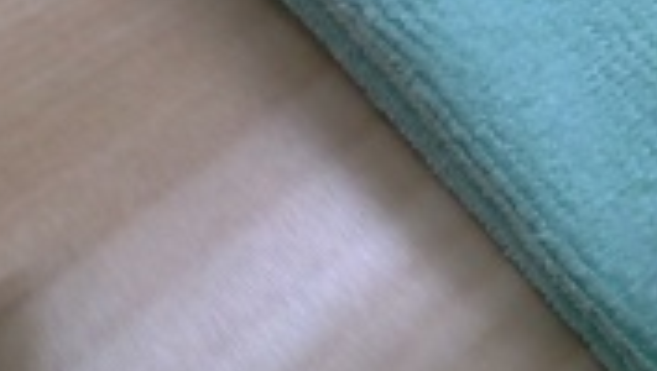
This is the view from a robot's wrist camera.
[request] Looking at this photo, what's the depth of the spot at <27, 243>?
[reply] ~10.4 cm
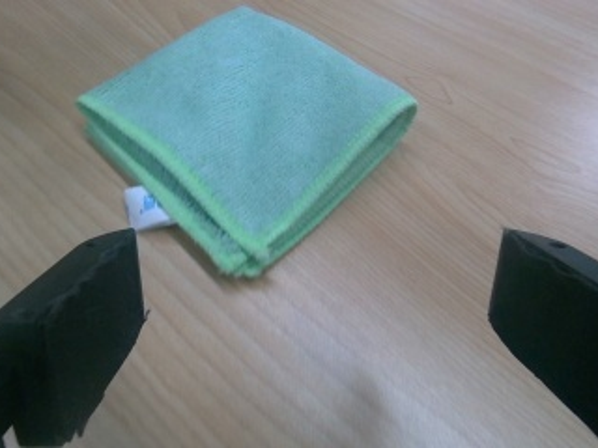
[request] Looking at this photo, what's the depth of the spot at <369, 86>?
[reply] ~19.5 cm
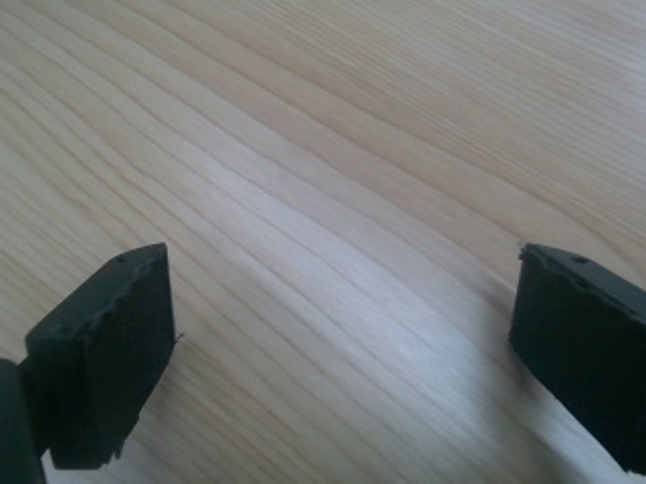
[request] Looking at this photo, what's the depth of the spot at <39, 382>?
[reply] ~5.9 cm
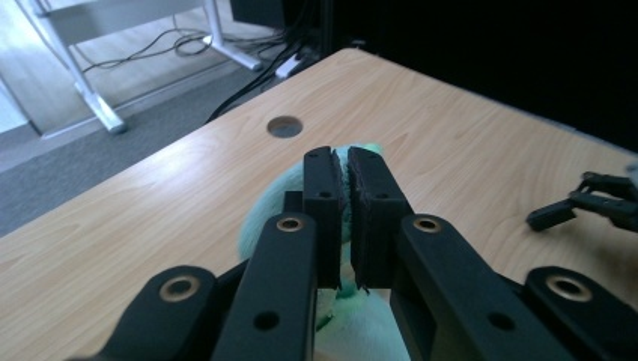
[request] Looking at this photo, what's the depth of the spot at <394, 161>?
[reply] ~40.0 cm
